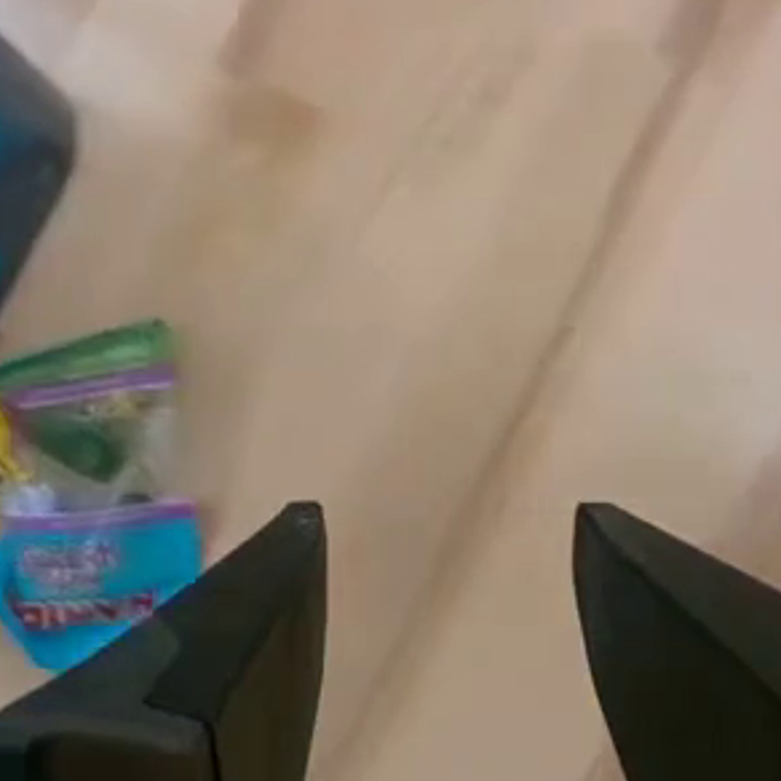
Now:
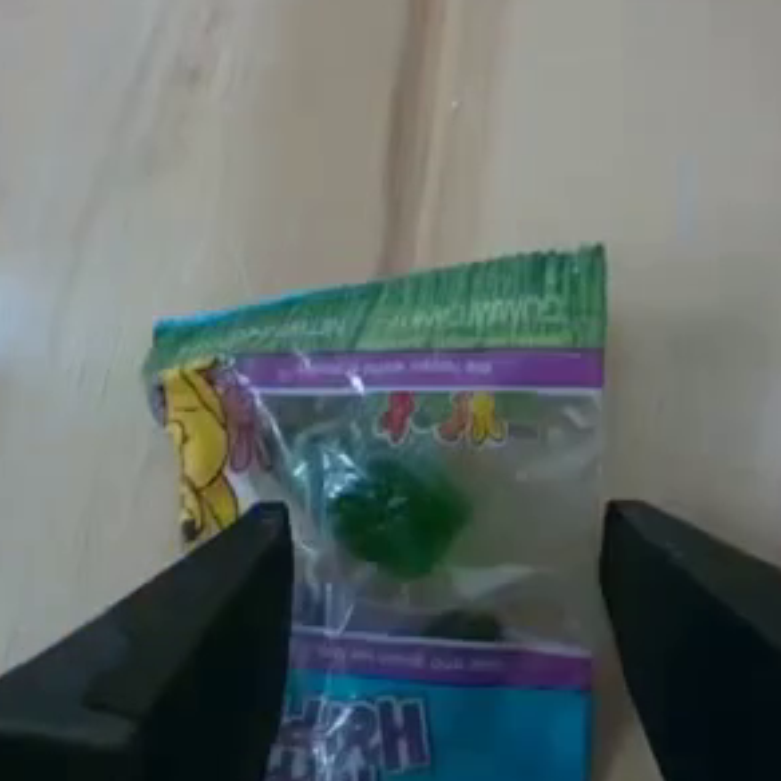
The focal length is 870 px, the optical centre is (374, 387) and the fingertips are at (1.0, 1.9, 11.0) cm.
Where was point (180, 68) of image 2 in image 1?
[485, 89]
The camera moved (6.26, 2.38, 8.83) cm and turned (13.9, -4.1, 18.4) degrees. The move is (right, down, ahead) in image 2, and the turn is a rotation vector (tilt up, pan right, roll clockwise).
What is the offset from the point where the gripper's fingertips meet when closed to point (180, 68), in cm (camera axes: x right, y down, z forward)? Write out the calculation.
Match in image 1: (485, 89)
Lens distortion: small
Without the rotation = (485, 89) rotated by (-13.9, 4.1, -18.4) degrees = (477, 278)
Shift in x = 477 − 180 = 297 px
Pixels from centre = 477 − 374 = 103 px
Depth = (focal length × move right − pixels from centre × move ahead) / shift = (870 × 6.26 − 103 × 8.83) / 297 = (5446.2 − 909.49) / 297 = 4536.71 / 297 = 15.3 cm
Right of the camera = (x − centre x) × depth / focal length = (180 − 374) × 15.3 / 870 = -3.4 cm
Down from the camera = (y − centre y) × depth / focal length = (68 − 387) × 15.3 / 870 = -5.6 cm
Offset = (right, down, depth) − fingertips = (-3.4, -5.6, 15.3) − (1.0, 1.9, 11.0) = (-4.4, -7.5, 4.3) cm
Would the fingertips close on that exact spot? no
